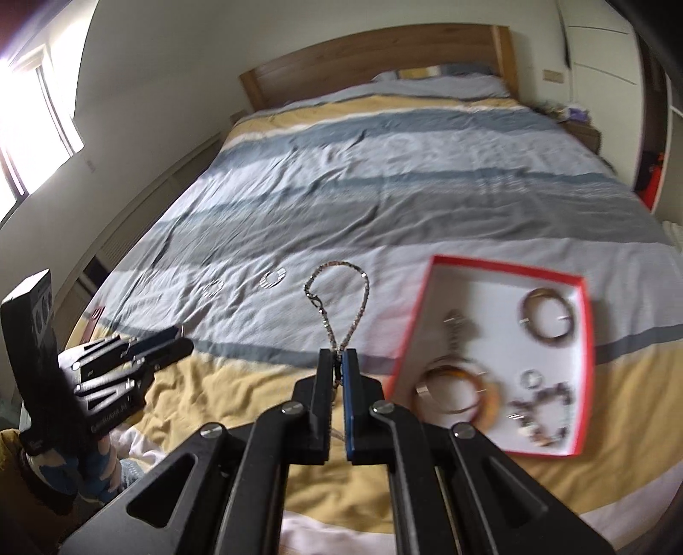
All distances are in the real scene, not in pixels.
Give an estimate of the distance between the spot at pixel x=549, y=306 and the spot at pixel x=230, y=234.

Roughly 0.622 m in a straight line.

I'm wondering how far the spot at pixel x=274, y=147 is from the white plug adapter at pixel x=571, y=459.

I don't see any white plug adapter in this image.

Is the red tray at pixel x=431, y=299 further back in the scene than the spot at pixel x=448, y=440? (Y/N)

Y

